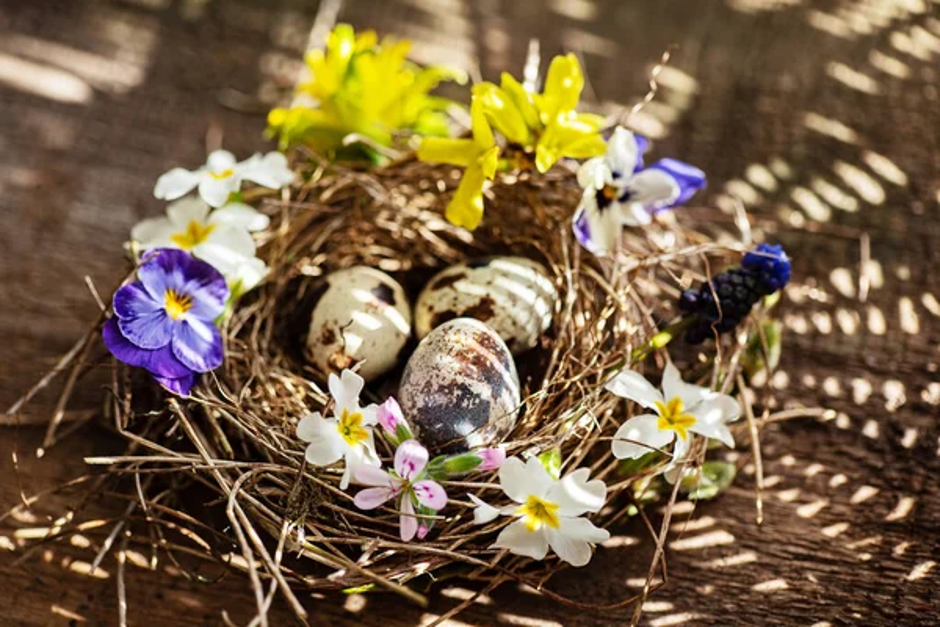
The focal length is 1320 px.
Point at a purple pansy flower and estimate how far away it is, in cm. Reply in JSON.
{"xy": [169, 318], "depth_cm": 29.3}
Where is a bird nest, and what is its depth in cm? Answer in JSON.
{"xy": [284, 387], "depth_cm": 30.9}
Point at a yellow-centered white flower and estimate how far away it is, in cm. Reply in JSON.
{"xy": [545, 511], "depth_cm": 27.0}
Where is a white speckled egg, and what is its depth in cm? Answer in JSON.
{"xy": [491, 298], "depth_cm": 30.8}
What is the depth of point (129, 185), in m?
0.350
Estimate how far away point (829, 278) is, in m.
0.335
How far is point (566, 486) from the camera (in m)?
0.269
